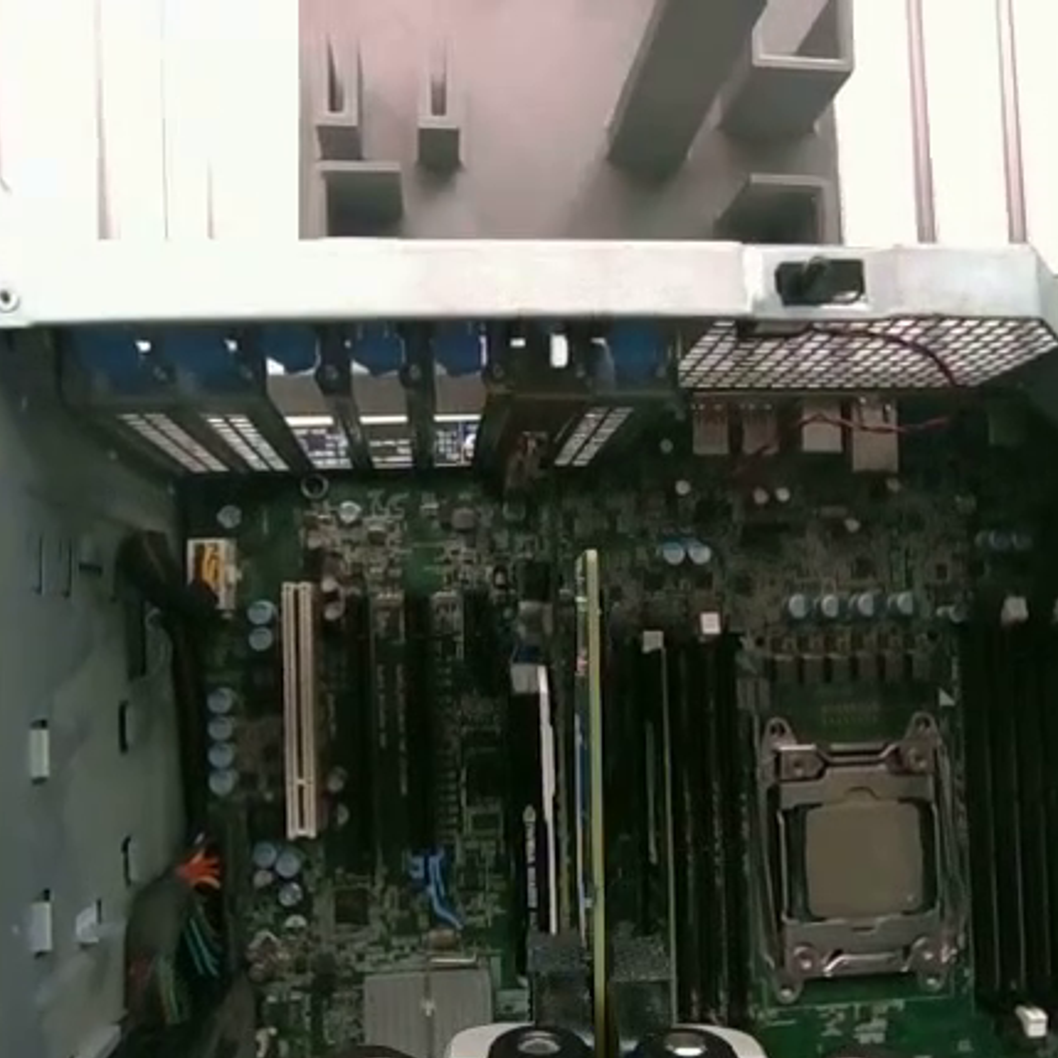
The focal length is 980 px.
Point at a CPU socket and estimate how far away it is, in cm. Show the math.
Pixel: (861, 844)
Edge pixels: (856, 746), (868, 973)
Size in the image = √((868 − 856)² + (973 − 746)²) = 227 px
True size ≈ 8.2 cm
Distance from the camera = focal length × true size ÷ size in the image = 980 × 8.2 ÷ 227 = 35.4 cm
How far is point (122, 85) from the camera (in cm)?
36.0
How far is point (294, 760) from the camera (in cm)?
32.8
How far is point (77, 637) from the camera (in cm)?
24.4
